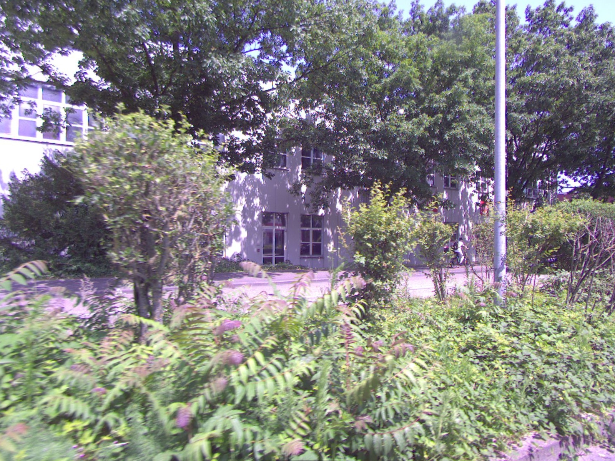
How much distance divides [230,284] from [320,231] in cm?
2484

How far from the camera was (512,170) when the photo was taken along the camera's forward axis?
26.3 meters

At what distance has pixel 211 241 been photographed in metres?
3.62

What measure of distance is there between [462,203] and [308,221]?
1707cm

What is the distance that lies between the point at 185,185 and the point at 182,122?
0.64 m

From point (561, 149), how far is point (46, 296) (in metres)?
27.9

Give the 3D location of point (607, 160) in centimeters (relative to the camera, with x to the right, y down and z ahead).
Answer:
(2498, -557, 3154)

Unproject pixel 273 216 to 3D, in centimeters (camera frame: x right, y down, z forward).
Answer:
(-239, -95, 2646)

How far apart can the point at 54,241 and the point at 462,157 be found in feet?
55.2

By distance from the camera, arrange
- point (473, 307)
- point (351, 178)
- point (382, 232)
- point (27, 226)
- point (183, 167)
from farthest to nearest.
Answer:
point (351, 178)
point (27, 226)
point (473, 307)
point (382, 232)
point (183, 167)

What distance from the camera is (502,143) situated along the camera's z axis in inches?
228

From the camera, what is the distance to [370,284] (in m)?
4.16

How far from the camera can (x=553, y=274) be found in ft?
27.8

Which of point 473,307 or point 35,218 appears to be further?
point 35,218

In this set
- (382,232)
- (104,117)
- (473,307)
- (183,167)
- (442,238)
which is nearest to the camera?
(183,167)

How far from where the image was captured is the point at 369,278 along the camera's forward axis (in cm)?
407

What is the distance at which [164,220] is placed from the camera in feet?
8.82

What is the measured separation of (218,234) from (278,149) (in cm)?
1228

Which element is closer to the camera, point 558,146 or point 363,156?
point 363,156

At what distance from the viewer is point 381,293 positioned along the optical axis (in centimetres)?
420

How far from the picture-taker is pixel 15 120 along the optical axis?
19.3 meters

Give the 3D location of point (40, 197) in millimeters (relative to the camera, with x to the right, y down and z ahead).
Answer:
(-10444, -1255, 14818)

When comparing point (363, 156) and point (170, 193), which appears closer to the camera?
point (170, 193)
